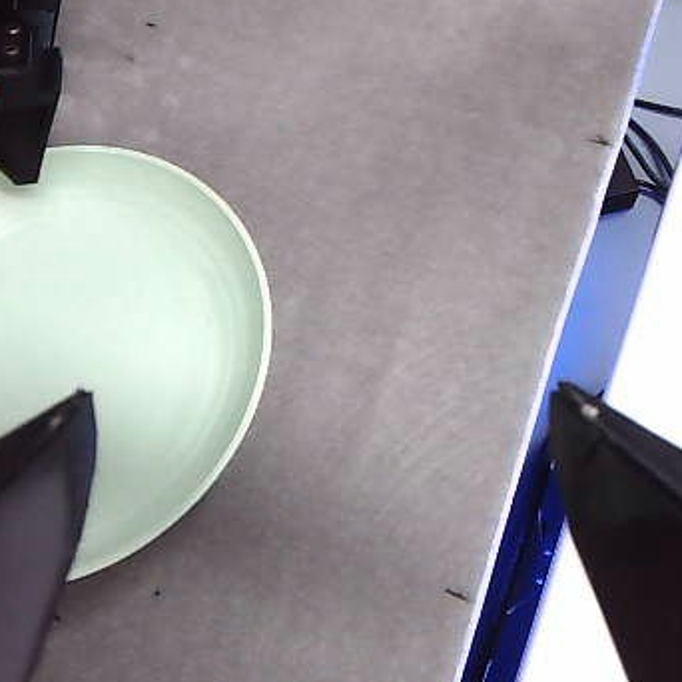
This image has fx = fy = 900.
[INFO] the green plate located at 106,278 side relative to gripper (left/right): left
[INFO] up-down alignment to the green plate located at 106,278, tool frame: down: 0.096 metres
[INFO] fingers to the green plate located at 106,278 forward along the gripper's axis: 0.274 metres
